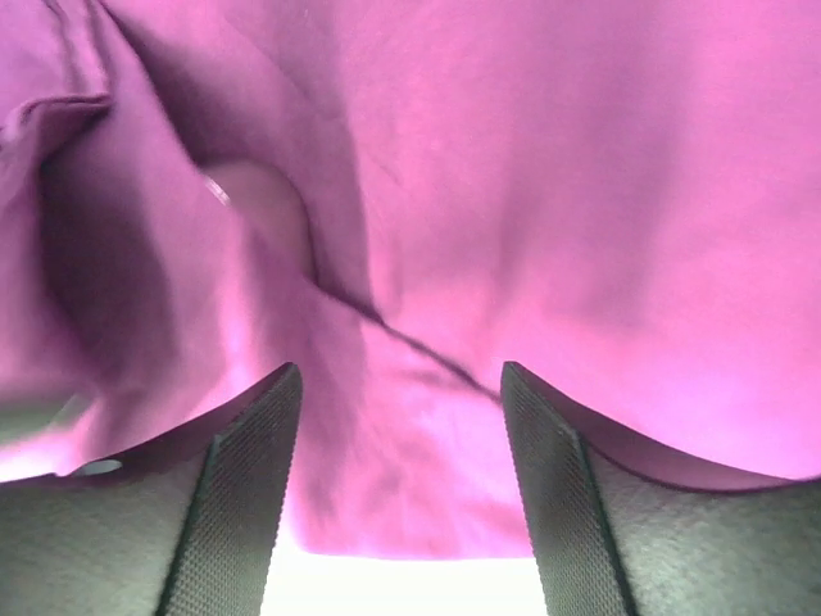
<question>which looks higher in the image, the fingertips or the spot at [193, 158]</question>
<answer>the spot at [193, 158]</answer>
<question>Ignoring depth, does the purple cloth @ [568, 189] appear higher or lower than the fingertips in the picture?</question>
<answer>higher</answer>
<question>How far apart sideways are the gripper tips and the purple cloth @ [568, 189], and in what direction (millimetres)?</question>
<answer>50 mm right</answer>
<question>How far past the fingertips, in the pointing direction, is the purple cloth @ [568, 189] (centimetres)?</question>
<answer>4.1 cm</answer>
